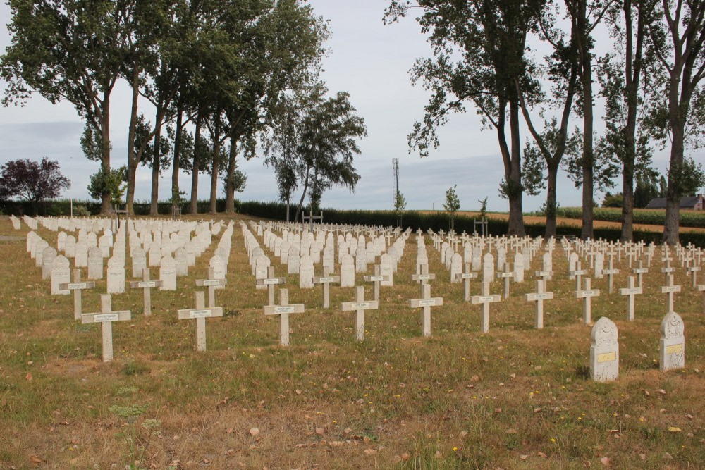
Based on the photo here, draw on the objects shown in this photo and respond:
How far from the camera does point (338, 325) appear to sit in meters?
9.63

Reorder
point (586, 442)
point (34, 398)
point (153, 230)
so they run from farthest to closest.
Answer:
1. point (153, 230)
2. point (34, 398)
3. point (586, 442)

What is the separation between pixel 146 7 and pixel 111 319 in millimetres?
35437

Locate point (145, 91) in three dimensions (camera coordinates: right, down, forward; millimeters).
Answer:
(-15719, -10872, 44969)

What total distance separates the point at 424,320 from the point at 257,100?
4316 centimetres

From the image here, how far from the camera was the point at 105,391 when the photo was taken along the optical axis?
6.35 meters

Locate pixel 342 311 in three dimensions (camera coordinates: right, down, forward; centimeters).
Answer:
(-17, 139, 1073)

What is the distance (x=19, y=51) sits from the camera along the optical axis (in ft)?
116

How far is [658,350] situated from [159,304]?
846 centimetres

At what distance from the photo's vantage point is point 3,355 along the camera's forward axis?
7523mm

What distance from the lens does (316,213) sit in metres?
55.4

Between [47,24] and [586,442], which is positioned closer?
[586,442]

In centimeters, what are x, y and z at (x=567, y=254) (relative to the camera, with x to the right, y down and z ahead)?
(794, 73, 2183)

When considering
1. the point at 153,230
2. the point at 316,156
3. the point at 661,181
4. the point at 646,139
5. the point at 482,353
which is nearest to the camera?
the point at 482,353

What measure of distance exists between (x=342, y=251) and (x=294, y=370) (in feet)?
34.1

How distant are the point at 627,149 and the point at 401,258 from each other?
1665cm

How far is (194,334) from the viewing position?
8797mm

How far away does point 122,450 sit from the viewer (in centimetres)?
499

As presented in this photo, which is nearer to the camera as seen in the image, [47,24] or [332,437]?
[332,437]

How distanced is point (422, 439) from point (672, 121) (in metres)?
30.3

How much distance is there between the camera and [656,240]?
3394 centimetres

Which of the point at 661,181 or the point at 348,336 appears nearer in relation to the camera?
the point at 348,336

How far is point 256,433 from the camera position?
17.7 feet
